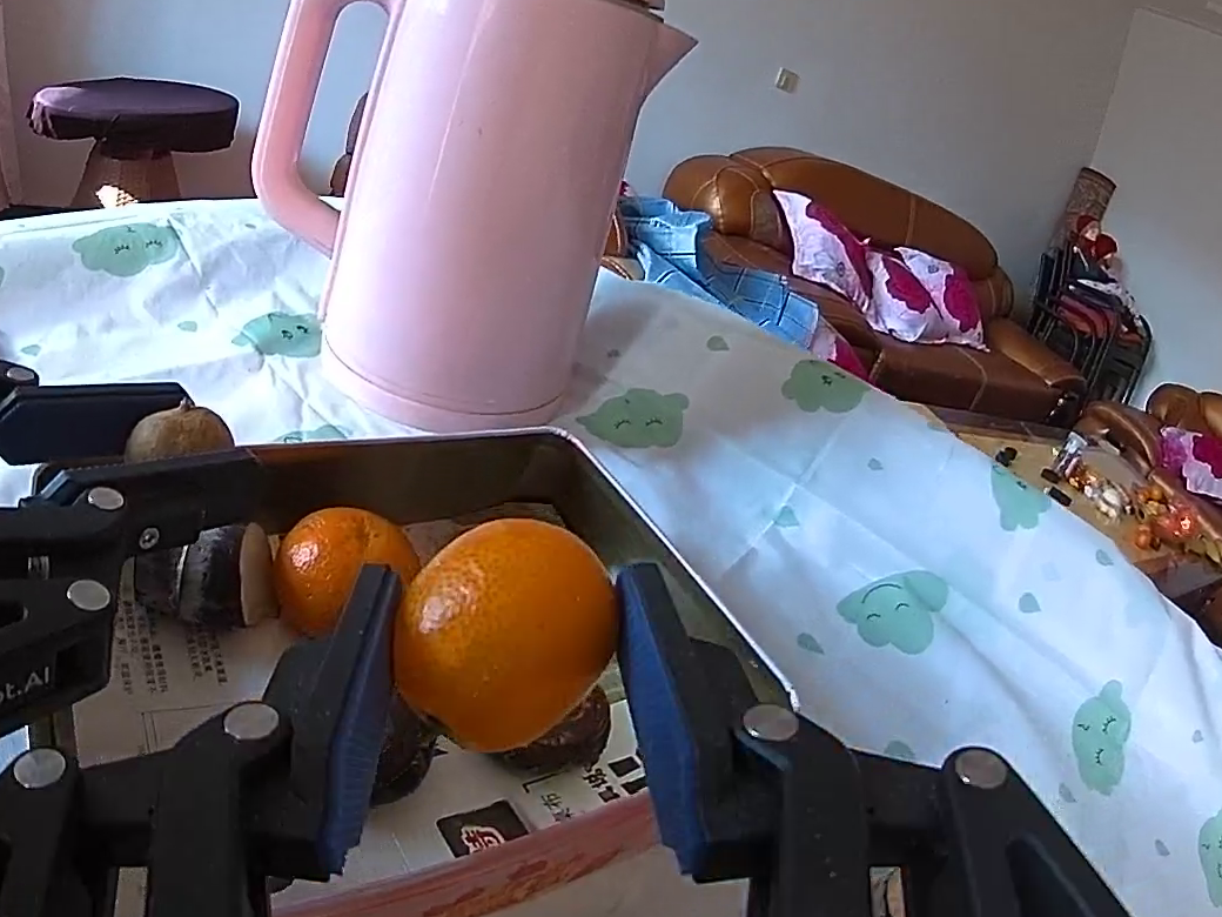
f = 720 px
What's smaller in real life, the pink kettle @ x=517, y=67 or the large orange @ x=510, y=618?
the large orange

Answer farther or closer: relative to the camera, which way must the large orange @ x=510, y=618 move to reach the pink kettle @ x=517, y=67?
farther

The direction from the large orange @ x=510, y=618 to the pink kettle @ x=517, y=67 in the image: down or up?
up

